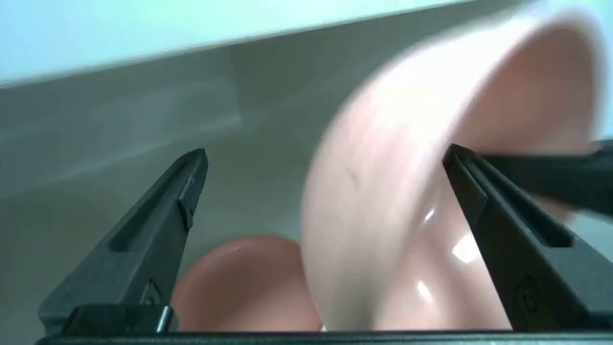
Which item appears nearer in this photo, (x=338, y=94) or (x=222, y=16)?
(x=222, y=16)

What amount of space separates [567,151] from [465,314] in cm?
9.7

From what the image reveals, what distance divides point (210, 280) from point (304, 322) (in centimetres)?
11.5

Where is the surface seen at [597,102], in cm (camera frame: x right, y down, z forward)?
(12.8, -3.3, 13.6)

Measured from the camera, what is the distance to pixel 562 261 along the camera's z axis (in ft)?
0.25

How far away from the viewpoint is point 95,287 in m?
0.07

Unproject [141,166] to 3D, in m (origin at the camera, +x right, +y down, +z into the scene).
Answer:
(-0.275, -0.019, 0.520)

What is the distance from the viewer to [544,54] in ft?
0.42

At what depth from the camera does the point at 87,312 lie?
0.06 metres

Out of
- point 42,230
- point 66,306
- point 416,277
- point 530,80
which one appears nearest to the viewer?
point 66,306

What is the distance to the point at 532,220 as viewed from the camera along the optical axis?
89mm

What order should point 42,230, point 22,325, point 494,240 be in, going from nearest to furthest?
point 494,240
point 22,325
point 42,230

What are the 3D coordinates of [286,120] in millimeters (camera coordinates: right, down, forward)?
(-35, -106, 578)

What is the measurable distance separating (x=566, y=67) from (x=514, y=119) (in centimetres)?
3.0

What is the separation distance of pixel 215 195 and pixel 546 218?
0.46 metres

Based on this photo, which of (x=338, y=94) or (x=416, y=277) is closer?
(x=416, y=277)

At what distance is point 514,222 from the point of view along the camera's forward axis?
8.8 cm

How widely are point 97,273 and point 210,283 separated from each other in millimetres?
295

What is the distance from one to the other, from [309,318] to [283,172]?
271 millimetres

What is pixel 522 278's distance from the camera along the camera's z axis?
0.09m

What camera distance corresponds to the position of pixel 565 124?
14.9 centimetres

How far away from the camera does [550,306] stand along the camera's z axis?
0.07m

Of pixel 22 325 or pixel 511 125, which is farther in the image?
pixel 22 325
